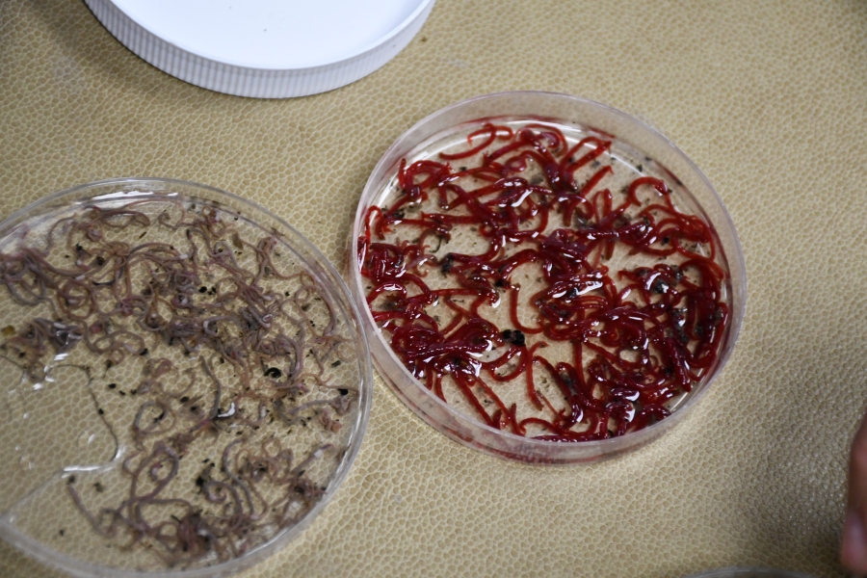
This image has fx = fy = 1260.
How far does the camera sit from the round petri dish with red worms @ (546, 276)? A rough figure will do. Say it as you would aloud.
Twenty-eight centimetres.
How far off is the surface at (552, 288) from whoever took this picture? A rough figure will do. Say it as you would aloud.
Twenty-eight centimetres.
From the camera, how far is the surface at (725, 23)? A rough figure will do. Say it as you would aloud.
Thirty-two centimetres.
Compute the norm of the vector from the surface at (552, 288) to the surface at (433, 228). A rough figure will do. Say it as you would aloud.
Three centimetres.
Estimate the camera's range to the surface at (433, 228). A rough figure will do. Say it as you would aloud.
Twenty-eight centimetres.
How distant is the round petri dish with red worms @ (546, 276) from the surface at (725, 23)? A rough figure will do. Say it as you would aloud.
Nine centimetres.
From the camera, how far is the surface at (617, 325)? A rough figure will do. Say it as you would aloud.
Twenty-eight centimetres.
